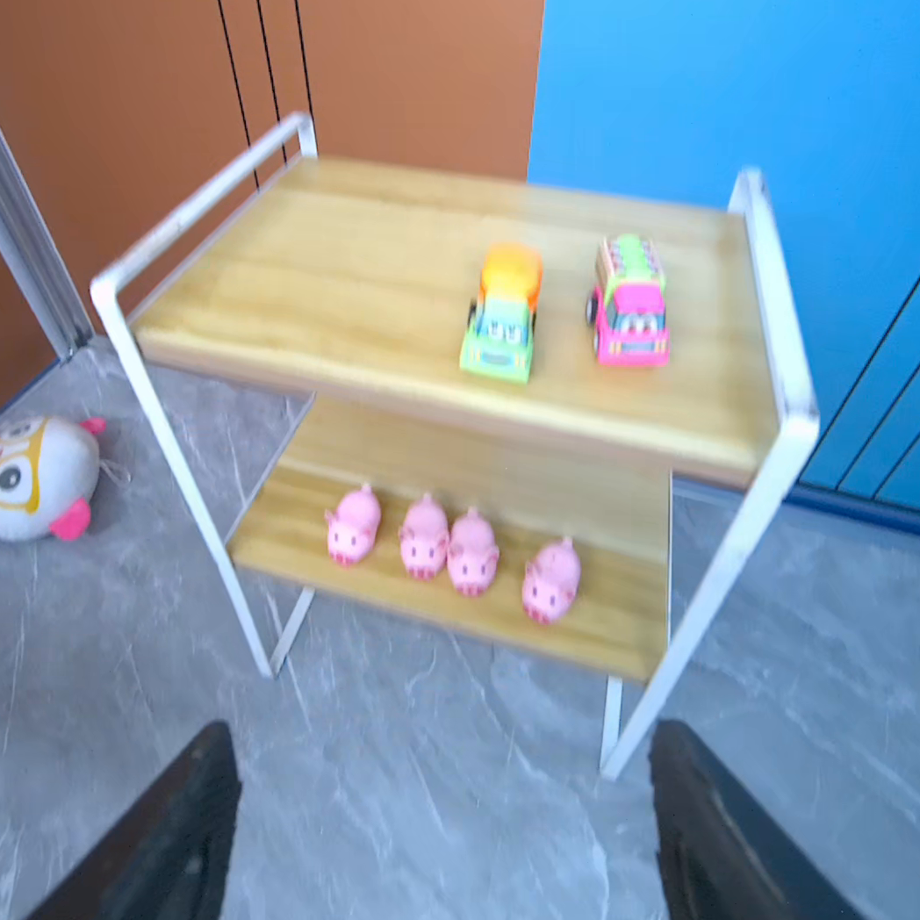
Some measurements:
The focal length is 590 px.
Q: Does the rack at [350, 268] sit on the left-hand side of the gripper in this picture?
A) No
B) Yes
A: B
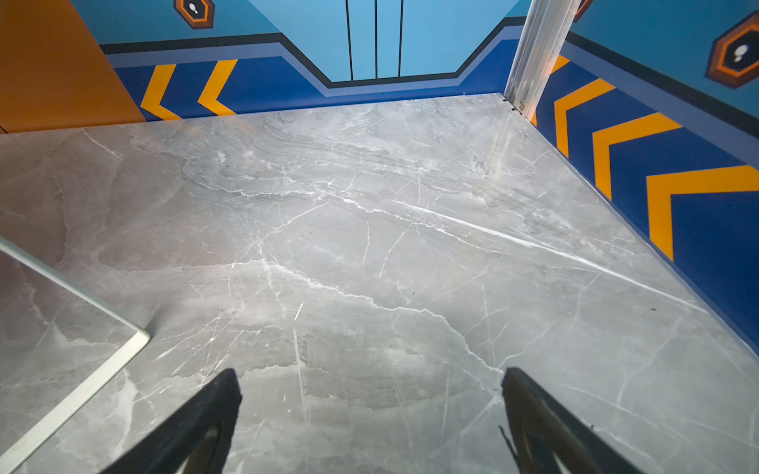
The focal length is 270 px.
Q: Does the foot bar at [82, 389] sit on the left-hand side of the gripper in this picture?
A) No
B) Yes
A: B
